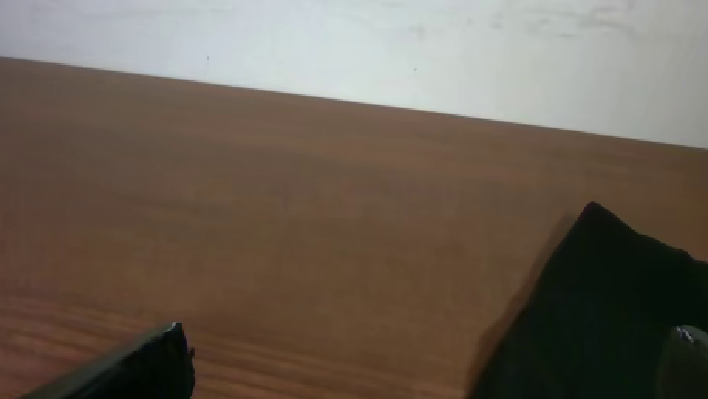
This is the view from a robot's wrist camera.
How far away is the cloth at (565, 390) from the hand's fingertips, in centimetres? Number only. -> 21.4
